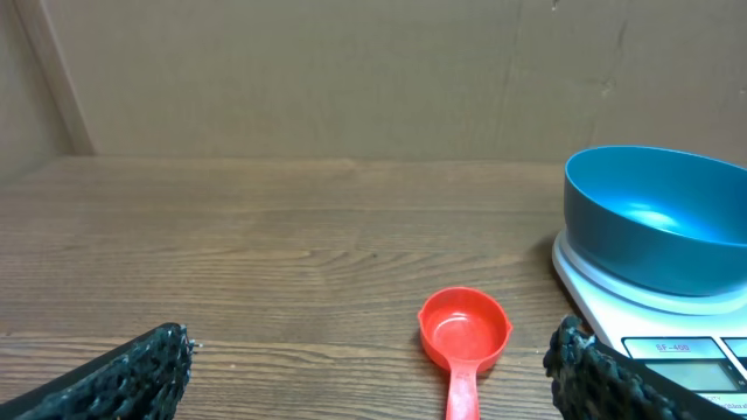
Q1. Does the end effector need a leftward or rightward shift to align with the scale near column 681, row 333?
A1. Right.

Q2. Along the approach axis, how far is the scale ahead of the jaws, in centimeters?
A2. Roughly 14 centimetres.

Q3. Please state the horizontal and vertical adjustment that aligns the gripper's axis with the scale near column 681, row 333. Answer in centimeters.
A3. Right: 23 centimetres, down: 13 centimetres.

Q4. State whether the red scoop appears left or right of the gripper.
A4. Right.

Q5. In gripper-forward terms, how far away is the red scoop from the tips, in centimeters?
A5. Roughly 16 centimetres.

